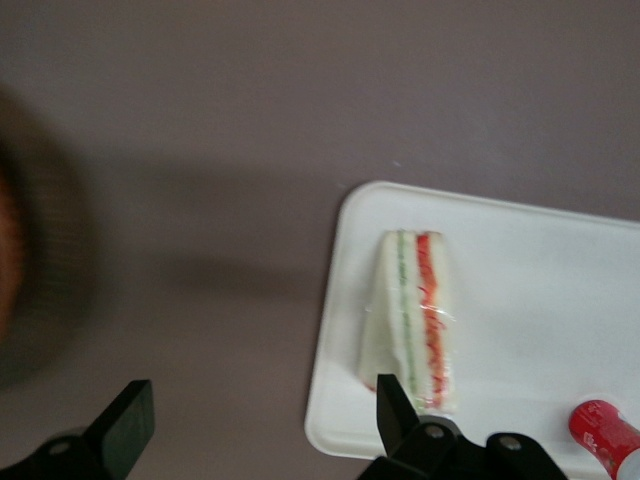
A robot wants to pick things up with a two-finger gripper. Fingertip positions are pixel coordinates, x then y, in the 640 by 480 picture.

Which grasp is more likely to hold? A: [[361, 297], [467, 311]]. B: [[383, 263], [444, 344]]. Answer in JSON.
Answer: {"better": "A", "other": "slips"}

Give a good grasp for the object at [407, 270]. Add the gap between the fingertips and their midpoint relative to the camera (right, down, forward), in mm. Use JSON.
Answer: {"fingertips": [[366, 345], [465, 362]], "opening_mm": 82, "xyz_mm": [74, 86, 307]}

